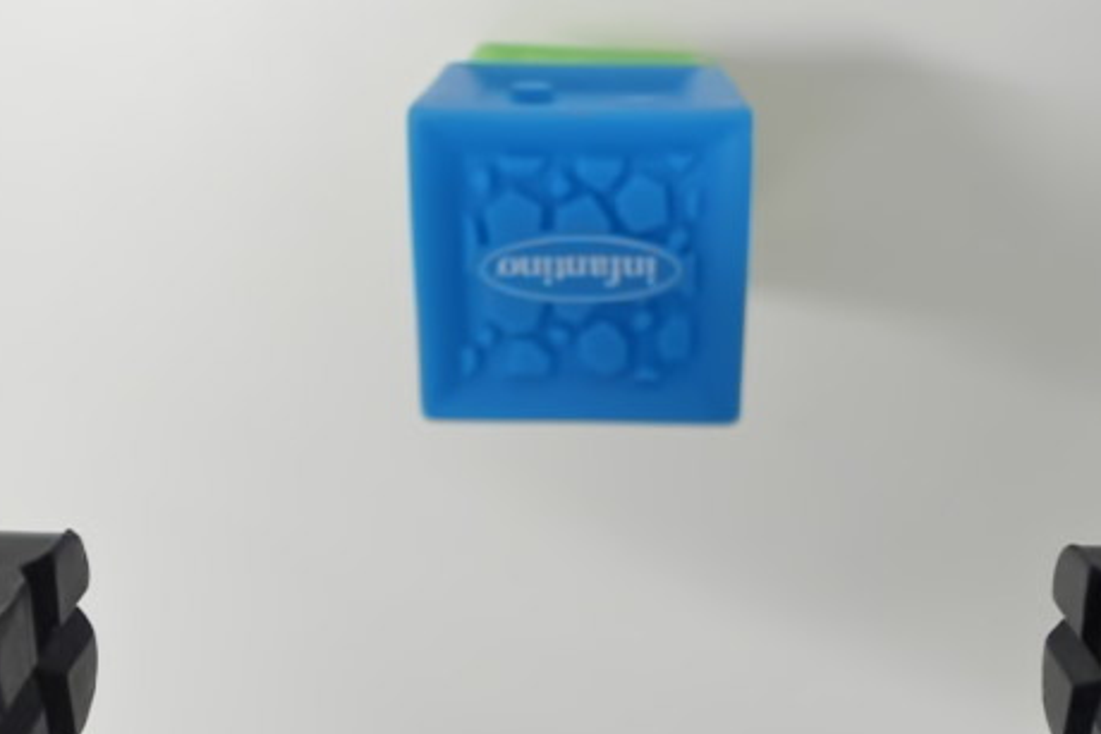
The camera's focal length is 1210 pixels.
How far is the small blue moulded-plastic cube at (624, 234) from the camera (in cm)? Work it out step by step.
Actual size ≈ 5.3 cm
Opposite edges: (415, 230), (747, 237)
Apparent size = √((747 − 415)² + (237 − 230)²) = 332 px
Distance from the camera = focal length × actual size ÷ apparent size = 1210 × 5.3 ÷ 332 = 19.3 cm
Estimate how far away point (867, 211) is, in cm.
29.5
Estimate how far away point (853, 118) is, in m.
0.289
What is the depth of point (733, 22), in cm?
28.3
